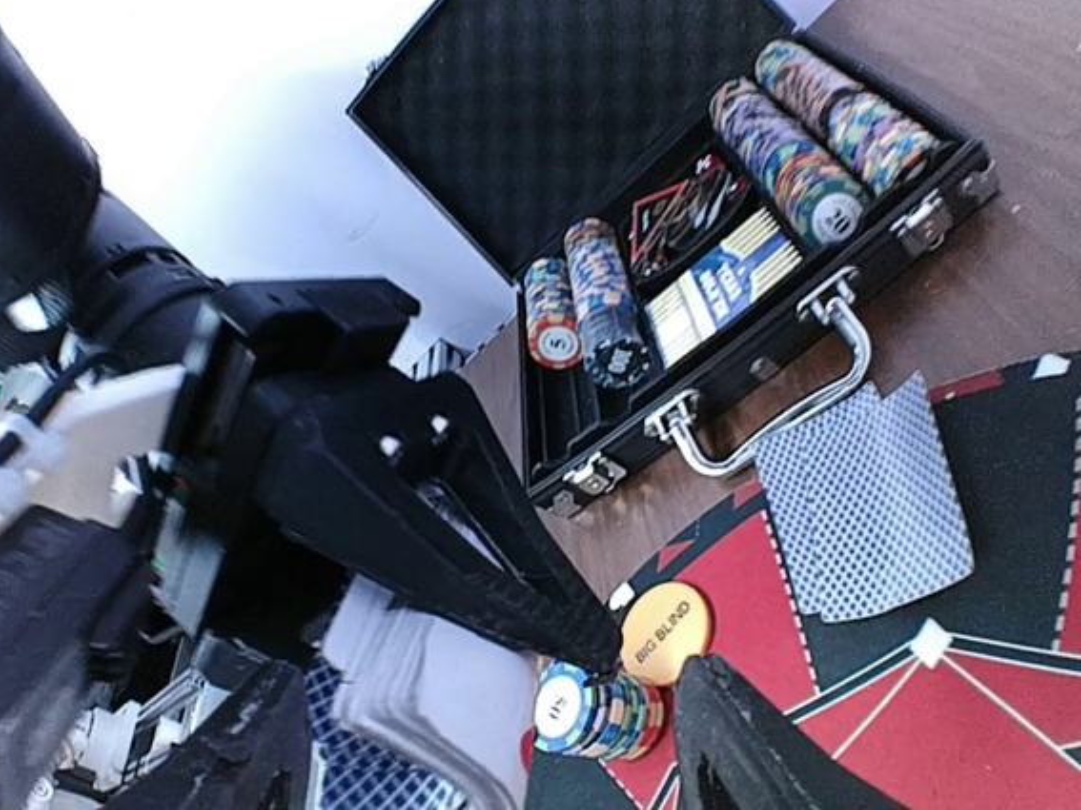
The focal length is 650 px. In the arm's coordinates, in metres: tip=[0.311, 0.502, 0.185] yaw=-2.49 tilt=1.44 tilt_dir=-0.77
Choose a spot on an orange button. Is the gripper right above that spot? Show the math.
Orange button: at (662, 629)
Where the gripper would land: (865, 781)
Gap right in the image ~ -0.065 m
Gap up in the image ~ 0.098 m
Image right, in the arm's axes = (cos(yaw), sin(yaw)) = (cos(-2.49), sin(-2.49)) = (-0.795, -0.606)
Image up, in the arm's axes = (-sin(yaw), cos(yaw)) = (0.606, -0.795)
Move = gap right * image right + gap up * image up = -0.065 * (-0.795, -0.606) + 0.098 * (0.606, -0.795) = (0.111, -0.039) m
Target = tip + move = (0.311, 0.502) + (0.111, -0.039) = (0.422, 0.463) m
Distance to move = sqrt(0.111**2 + (-0.039)**2) = 0.118 m
Lined up (within 0.02 m)? 0.118 >= 0.02, so no
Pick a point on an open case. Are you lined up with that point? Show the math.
Open case: at (624, 67)
Where the gripper would land: (865, 781)
Gap right in the image ~ 0.084 m (measured parallel to the ground, though from here the point appears left of the landing spot)
Gap up in the image ~ 0.428 m
Image right, in the arm's axes = (cos(yaw), sin(yaw)) = (cos(-2.49), sin(-2.49)) = (-0.795, -0.606)
Image up, in the arm's axes = (-sin(yaw), cos(yaw)) = (0.606, -0.795)
Move = gap right * image right + gap up * image up = 0.084 * (-0.795, -0.606) + 0.428 * (0.606, -0.795) = (0.193, -0.391) m
Target = tip + move = (0.311, 0.502) + (0.193, -0.391) = (0.504, 0.111) m
Distance to move = sqrt(0.193**2 + (-0.391)**2) = 0.436 m
Lined up (within 0.02 m)? 0.436 >= 0.02, so no
